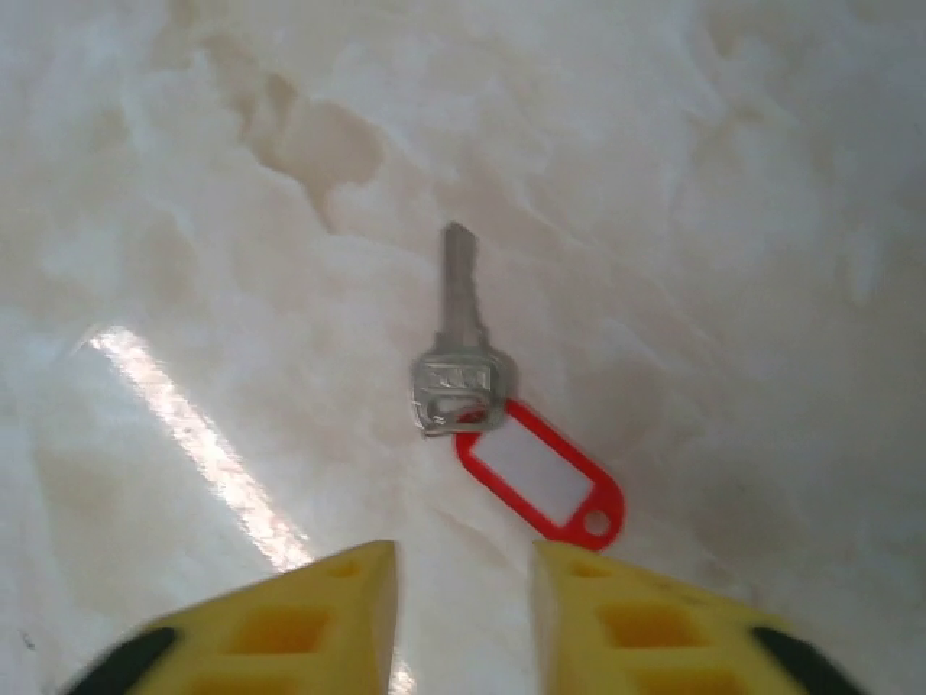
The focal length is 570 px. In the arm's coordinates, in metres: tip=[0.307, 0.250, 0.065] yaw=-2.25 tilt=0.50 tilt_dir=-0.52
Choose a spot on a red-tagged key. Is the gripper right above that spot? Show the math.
Red-tagged key: at (541, 477)
Going straight down, the gripper lands at: (483, 499)
Error right in the picture ~ 0.015 m
Error up in the picture ~ 0.006 m
Picture right, in the arm's axes = (cos(yaw), sin(yaw)) = (cos(-2.25), sin(-2.25)) = (-0.628, -0.778)
Picture up, in the arm's axes = (-sin(yaw), cos(yaw)) = (0.778, -0.628)
Move = error right * picture right + error up * picture up = 0.015 * (-0.628, -0.778) + 0.006 * (0.778, -0.628) = (-0.005, -0.015) m
New position = tip + move = (0.307, 0.250) + (-0.005, -0.015) = (0.302, 0.235) m
Length of the move = sqrt((-0.005)**2 + (-0.015)**2) = 0.016 m
Lined up (within 0.02 m)? 0.016 < 0.02, so yes
